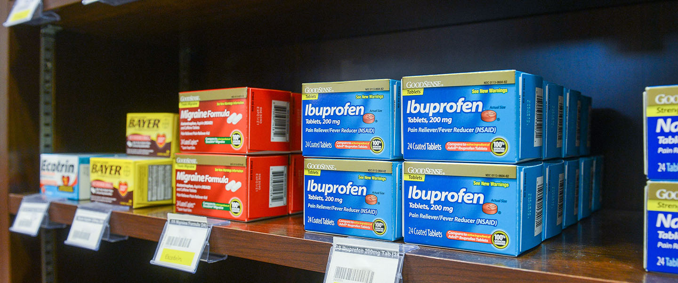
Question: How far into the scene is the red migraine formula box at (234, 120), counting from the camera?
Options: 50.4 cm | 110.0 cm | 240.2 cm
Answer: 50.4 cm

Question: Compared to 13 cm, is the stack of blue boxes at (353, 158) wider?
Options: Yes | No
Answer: No

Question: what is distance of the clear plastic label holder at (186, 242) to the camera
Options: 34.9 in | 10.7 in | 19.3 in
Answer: 19.3 in

